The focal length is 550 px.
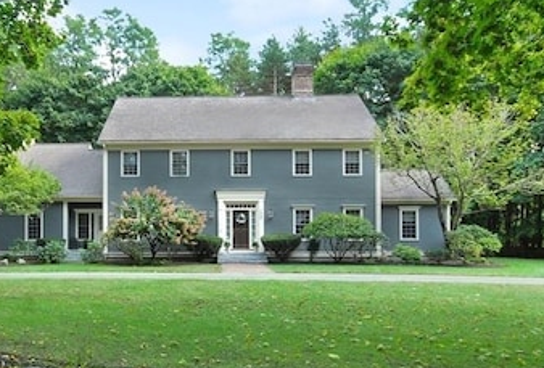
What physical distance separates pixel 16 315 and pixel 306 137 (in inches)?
698

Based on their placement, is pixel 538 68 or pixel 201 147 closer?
pixel 538 68

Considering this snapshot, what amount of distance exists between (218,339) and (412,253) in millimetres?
15788

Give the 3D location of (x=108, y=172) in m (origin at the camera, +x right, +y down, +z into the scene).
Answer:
(-7.12, -0.48, 23.30)

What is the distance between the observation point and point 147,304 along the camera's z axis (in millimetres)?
8541

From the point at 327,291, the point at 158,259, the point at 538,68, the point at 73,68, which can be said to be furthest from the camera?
the point at 73,68

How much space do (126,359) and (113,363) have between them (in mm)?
194

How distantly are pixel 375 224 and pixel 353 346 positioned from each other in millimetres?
17858

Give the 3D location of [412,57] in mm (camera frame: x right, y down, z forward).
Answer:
(8675, -7911, 36197)

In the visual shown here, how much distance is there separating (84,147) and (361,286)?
64.1ft

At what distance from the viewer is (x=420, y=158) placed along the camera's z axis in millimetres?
21669

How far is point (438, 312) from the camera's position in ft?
27.8

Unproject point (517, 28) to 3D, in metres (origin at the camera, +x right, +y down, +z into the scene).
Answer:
(2.86, -1.83, 6.98)

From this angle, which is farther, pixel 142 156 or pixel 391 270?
pixel 142 156

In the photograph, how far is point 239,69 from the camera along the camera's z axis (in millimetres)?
48063

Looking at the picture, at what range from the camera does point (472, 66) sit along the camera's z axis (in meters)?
7.03

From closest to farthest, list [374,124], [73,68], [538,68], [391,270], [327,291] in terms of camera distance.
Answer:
[538,68] < [327,291] < [391,270] < [374,124] < [73,68]

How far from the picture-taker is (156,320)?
7.08 meters

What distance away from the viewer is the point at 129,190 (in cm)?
2310

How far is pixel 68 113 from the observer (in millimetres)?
35315

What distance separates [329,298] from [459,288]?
363 centimetres

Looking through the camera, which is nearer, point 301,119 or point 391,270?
point 391,270

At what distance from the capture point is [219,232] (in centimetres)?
2312
